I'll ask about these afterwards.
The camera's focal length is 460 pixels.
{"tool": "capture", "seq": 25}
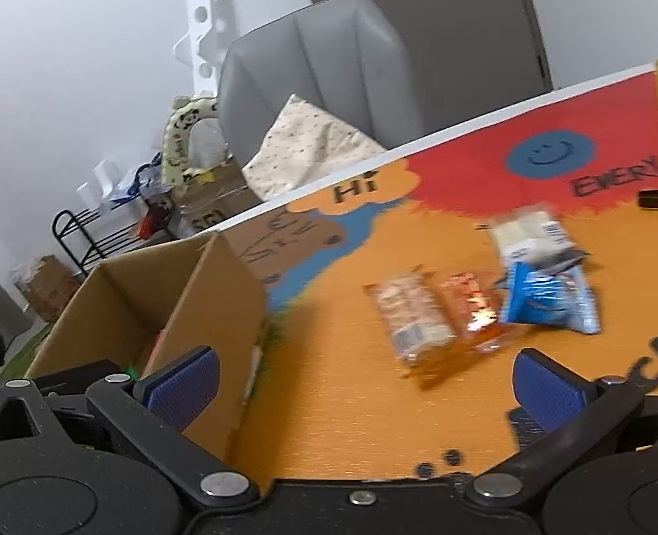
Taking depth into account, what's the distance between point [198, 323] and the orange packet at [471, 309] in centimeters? Approximately 18.2cm.
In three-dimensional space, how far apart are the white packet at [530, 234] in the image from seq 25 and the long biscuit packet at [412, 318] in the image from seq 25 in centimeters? Approximately 10.7cm.
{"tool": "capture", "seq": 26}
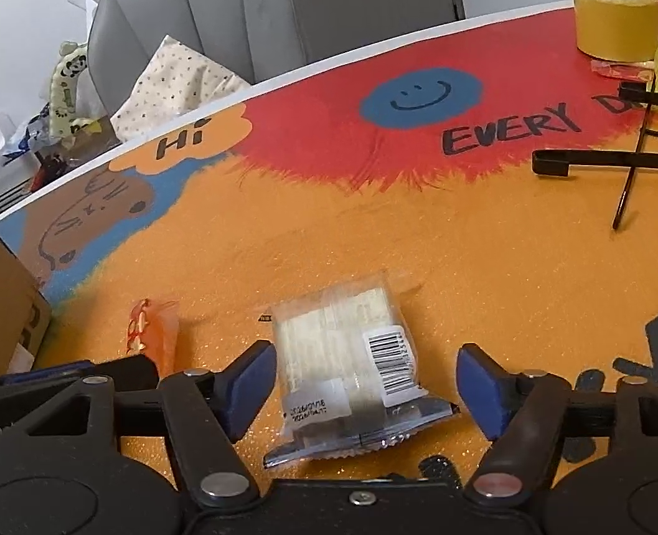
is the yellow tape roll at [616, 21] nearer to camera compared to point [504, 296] No.
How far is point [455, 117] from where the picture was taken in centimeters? Approximately 29.9cm.
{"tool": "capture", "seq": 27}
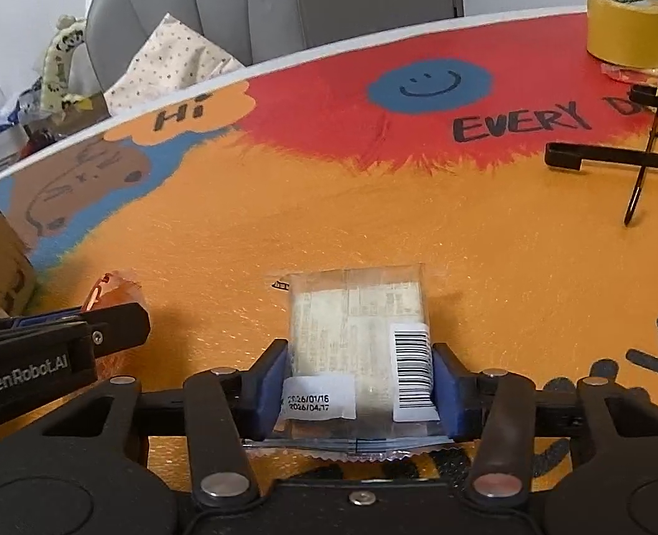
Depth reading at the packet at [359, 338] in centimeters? Approximately 13.9cm.
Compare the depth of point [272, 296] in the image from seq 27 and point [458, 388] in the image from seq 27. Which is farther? Point [272, 296] in the image from seq 27.
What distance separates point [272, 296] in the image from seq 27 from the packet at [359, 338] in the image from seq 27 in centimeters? Approximately 8.8cm.
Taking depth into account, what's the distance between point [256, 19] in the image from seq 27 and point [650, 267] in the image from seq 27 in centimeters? Approximately 85.2cm.
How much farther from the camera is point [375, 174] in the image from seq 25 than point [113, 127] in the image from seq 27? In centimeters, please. 12.2cm.
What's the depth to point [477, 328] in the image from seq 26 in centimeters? Approximately 19.1cm.
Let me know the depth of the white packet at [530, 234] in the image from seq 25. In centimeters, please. Approximately 31.3cm.
